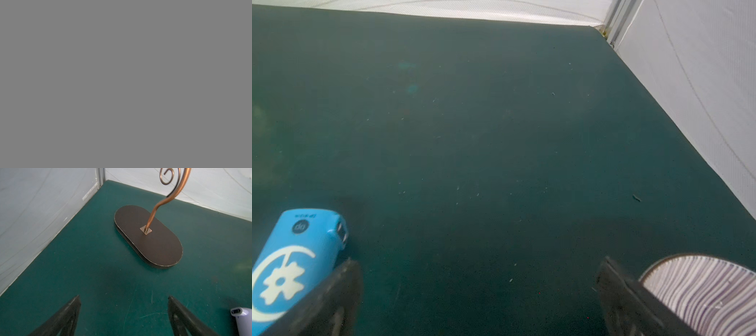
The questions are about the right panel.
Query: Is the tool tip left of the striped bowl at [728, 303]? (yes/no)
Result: yes
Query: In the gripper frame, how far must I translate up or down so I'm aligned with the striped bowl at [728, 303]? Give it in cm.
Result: 3.8 centimetres down
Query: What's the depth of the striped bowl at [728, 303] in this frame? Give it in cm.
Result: 12.3 centimetres
